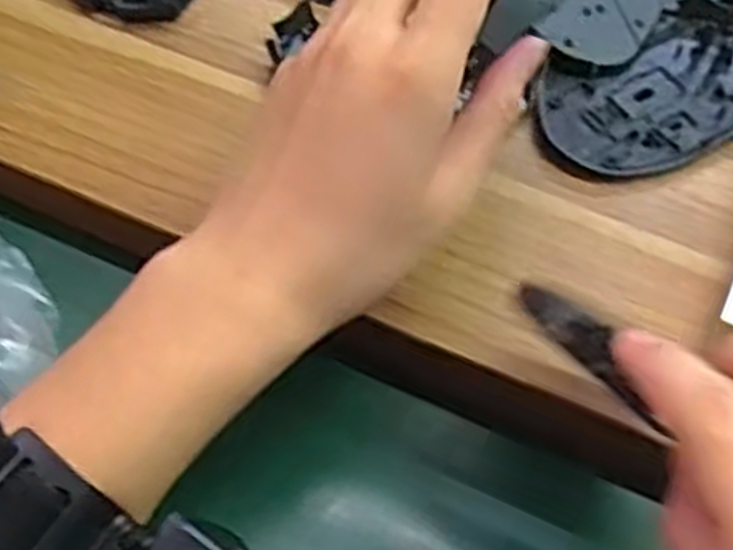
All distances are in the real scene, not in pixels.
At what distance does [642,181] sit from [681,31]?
8.6 cm

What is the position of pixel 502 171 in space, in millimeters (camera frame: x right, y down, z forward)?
(57, -44, 436)

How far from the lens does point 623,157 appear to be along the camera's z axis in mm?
444

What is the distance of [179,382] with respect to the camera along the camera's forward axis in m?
0.310

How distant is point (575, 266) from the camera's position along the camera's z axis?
0.410 m

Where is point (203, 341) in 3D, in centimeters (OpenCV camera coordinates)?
(-5.0, 2.0, 31.3)

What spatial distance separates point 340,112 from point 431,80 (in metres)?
0.030

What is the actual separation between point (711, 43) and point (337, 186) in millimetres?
245

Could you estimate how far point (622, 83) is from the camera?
0.462 m

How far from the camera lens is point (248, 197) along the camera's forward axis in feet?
1.082

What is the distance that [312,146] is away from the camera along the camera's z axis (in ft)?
1.049

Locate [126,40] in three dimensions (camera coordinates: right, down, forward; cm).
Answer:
(-11.2, -10.9, 47.2)

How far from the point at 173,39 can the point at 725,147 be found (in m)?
0.254

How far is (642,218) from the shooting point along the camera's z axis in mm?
429

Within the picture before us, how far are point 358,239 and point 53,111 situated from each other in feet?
0.620

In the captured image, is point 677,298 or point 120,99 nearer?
point 677,298

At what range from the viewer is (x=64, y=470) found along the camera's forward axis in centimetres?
30.0

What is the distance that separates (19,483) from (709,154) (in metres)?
0.315

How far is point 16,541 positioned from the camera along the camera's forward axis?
0.287 metres
